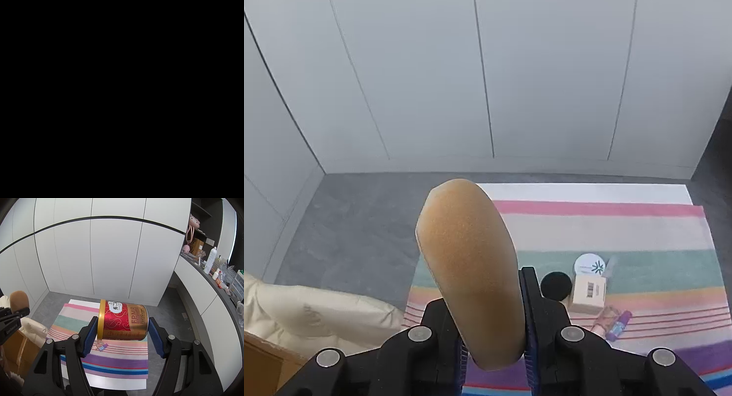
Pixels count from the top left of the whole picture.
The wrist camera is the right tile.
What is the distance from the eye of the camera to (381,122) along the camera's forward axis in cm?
114.7

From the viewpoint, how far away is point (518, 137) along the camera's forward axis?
3.719 feet

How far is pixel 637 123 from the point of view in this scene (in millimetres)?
1002

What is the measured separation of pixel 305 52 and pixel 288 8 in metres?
0.199

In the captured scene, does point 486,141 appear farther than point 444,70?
Yes

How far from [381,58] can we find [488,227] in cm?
104.0

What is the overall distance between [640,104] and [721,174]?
68.8cm

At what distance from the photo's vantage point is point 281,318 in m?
0.453

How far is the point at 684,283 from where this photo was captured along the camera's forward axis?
0.461 m

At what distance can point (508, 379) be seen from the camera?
1.327 ft

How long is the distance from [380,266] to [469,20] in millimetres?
905

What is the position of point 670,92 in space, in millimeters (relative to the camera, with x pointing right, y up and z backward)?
(636, 371, -870)

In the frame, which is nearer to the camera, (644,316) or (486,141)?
(644,316)

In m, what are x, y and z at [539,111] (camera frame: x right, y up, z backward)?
(0.182, 0.308, -1.033)

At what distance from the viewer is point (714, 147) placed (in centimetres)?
128.6

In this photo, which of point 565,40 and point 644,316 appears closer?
point 644,316

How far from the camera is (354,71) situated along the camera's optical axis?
96.0 centimetres
